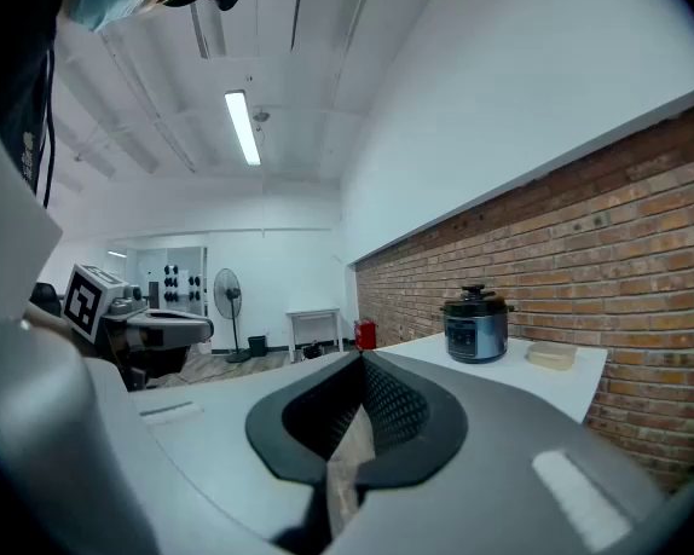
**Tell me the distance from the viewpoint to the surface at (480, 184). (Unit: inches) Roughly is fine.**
25 inches

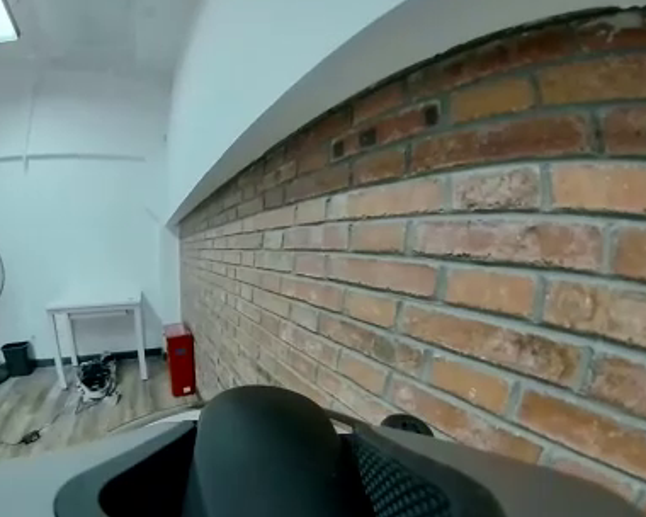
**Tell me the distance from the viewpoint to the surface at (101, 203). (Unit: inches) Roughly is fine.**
75 inches

